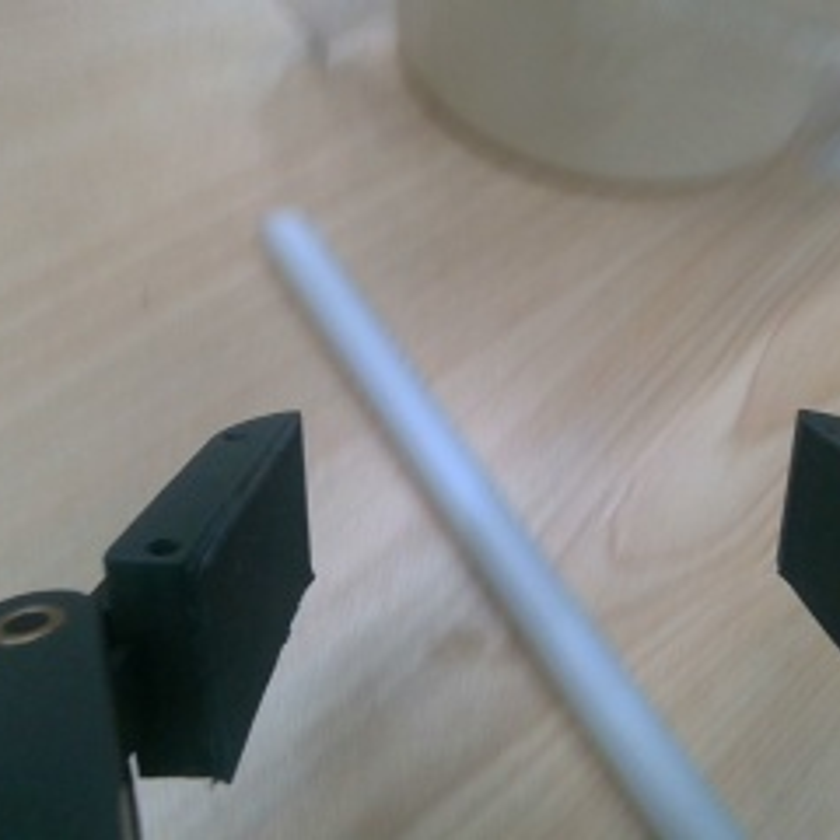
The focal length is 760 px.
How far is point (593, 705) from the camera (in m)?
0.144
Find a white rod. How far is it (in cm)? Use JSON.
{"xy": [642, 754], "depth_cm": 14.0}
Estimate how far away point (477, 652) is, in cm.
14.8
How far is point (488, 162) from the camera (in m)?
0.209
